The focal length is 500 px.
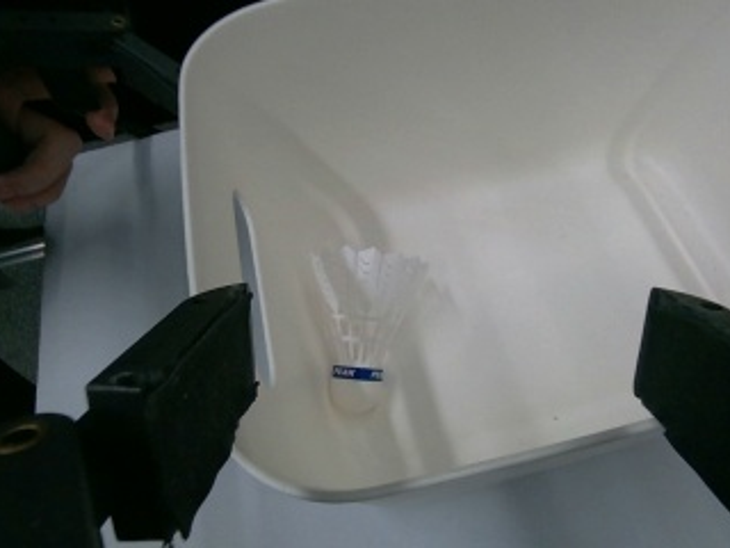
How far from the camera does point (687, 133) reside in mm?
269

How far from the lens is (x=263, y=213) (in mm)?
224

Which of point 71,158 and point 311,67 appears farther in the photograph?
point 71,158

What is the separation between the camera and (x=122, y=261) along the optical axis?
0.323 meters

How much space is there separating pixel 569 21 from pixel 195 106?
0.575ft

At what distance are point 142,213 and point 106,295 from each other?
0.060 meters

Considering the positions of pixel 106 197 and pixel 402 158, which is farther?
pixel 106 197

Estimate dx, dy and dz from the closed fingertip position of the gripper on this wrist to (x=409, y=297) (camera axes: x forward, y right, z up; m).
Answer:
(0.169, 0.010, -0.005)

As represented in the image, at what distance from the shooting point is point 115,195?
0.347 m

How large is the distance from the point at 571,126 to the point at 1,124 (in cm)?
29.6

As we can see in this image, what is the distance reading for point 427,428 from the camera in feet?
0.818

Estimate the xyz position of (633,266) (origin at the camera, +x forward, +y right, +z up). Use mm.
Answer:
(274, 154, 5)

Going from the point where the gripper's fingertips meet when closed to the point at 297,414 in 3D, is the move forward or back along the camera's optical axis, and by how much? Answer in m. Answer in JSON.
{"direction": "forward", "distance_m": 0.086}

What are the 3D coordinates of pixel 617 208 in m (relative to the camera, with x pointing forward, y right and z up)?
(0.292, 0.154, 0.040)

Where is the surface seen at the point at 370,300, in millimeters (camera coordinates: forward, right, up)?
(270, 4, -14)

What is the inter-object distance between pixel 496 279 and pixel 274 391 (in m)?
0.153

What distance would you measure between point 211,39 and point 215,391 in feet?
0.494

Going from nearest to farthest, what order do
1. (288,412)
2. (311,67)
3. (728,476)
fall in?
1. (728,476)
2. (288,412)
3. (311,67)

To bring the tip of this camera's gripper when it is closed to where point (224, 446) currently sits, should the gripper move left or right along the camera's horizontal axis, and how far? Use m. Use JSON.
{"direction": "left", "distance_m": 0.040}

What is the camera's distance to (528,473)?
0.235 m

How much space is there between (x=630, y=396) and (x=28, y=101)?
13.33 inches

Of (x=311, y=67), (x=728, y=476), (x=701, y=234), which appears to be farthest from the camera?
(x=701, y=234)

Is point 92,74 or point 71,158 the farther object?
point 71,158

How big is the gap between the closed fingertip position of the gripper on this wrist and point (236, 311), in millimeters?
44

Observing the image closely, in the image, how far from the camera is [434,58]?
0.755ft

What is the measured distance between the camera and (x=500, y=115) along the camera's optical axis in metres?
0.268

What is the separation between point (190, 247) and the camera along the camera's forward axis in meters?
0.134
